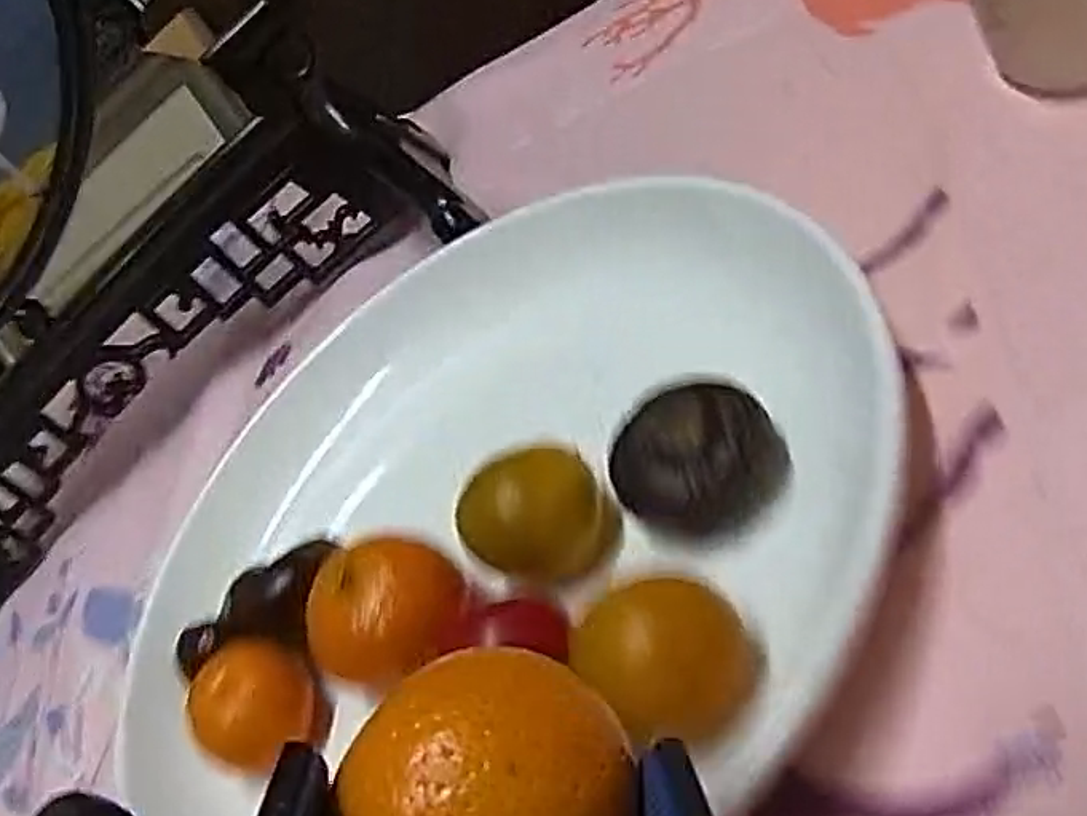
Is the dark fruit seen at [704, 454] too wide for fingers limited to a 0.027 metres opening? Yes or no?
Yes
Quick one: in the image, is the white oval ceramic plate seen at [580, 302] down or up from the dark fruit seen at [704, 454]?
Up
